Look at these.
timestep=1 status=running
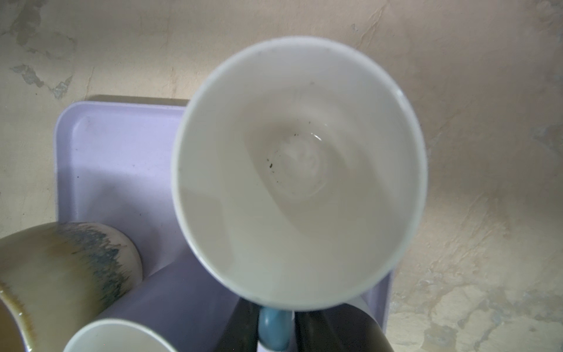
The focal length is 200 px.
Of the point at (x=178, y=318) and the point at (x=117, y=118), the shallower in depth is the point at (x=178, y=318).
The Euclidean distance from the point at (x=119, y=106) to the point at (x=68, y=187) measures 10 centimetres.
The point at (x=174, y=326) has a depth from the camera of 10 centimetres.
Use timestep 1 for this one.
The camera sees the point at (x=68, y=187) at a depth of 20 centimetres.
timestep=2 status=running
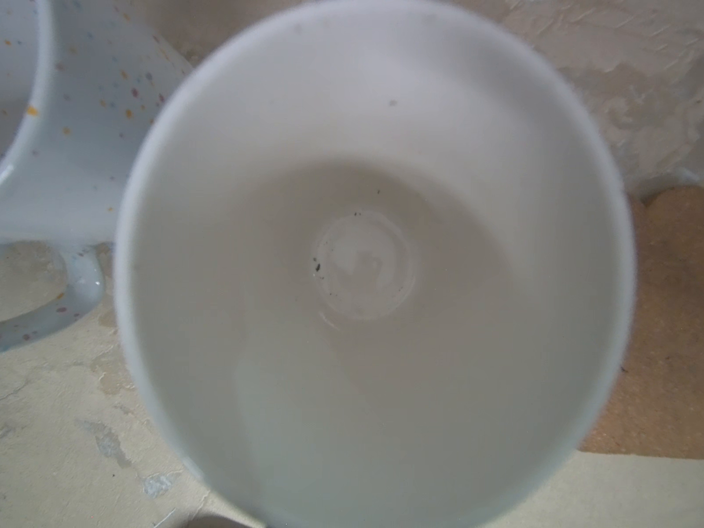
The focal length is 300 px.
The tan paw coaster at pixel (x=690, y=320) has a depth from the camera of 14 centimetres.
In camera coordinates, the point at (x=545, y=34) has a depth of 15 centimetres.
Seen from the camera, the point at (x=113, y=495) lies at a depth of 18 centimetres.
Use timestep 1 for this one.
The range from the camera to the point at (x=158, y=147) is 18 centimetres.
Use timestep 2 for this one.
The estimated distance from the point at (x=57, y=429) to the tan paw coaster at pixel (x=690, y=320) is 35 centimetres.
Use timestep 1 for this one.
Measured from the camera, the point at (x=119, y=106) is 17 centimetres away.
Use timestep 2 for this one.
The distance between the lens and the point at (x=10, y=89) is 12 centimetres.
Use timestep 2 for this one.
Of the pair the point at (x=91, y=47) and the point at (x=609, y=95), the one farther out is the point at (x=609, y=95).
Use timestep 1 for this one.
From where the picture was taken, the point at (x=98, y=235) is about 15 centimetres away.
